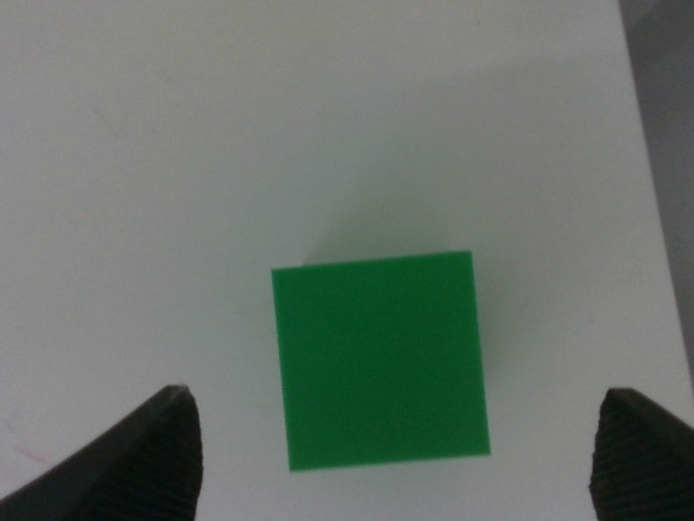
Only counting the approach direction, the green cube seen at (379, 359) is forward of the fingertip plane by 3.7 cm.
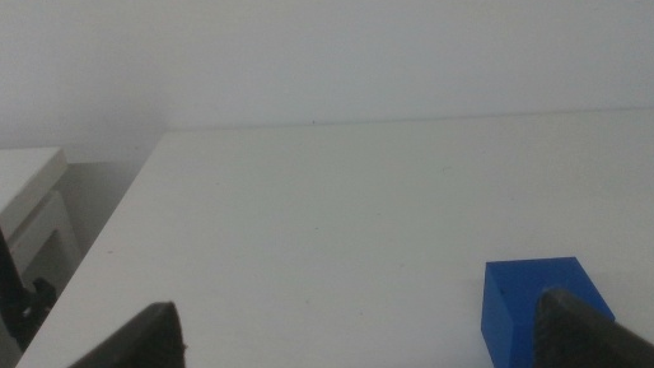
Only counting the approach direction, the blue cube seen at (519, 302) is forward of the fingertip plane by 14.8 cm.
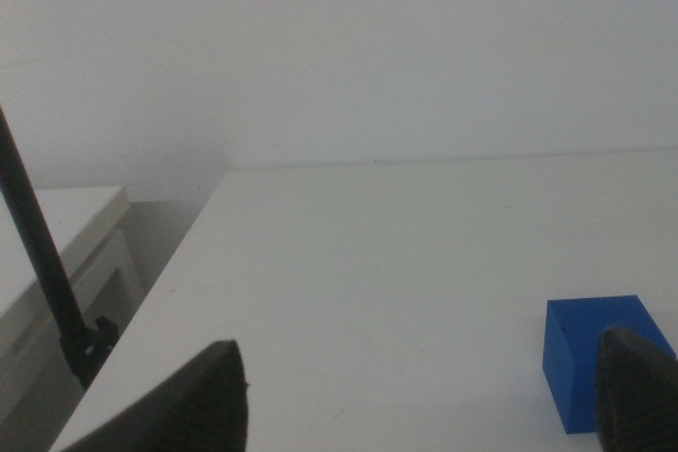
Only counting the approach direction, the thin dark stand seen at (45, 255) is forward of the fingertip plane by 30.5 cm.
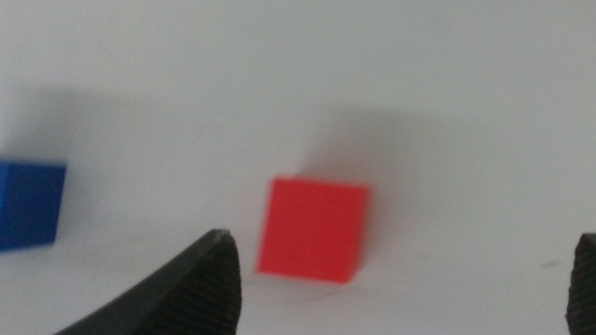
Only counting the approach direction, the red cube seen at (312, 228) is forward of the fingertip plane by 12.7 cm.
